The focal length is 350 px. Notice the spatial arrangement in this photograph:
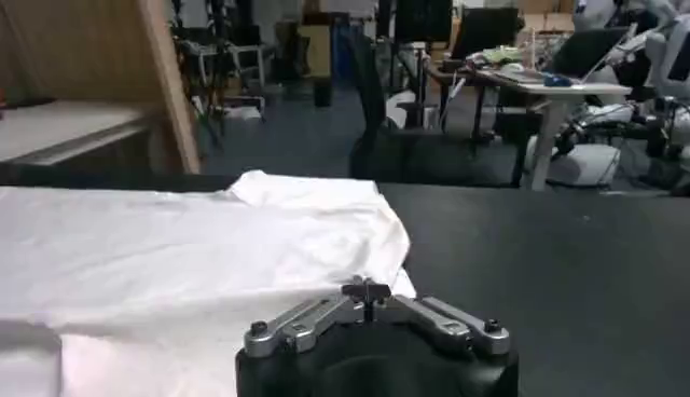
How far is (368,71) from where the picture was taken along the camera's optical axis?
1.53 m

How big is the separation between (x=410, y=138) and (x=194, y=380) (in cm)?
133.5

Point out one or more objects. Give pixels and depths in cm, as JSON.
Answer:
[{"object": "T-shirt", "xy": [195, 252], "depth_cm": 34.7}]

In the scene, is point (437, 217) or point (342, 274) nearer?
point (342, 274)

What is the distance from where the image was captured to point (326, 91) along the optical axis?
4947mm

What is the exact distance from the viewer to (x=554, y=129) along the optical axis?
4.753 ft

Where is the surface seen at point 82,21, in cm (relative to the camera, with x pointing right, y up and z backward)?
(-94.8, 64.8, -123.9)

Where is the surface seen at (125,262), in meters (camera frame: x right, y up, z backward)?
(-0.214, -0.057, -0.334)

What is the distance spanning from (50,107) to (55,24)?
1.176ft

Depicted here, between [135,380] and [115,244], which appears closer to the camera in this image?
[135,380]

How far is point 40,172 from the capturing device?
1.845 feet

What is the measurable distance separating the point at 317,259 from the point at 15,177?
54.3 centimetres

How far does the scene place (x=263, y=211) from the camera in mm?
424

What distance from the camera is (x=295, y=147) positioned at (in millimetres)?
3452

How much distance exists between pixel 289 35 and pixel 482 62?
4.79m

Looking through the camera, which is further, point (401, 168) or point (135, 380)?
point (401, 168)

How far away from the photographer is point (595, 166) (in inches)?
96.04

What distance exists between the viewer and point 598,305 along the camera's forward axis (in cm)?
27.6
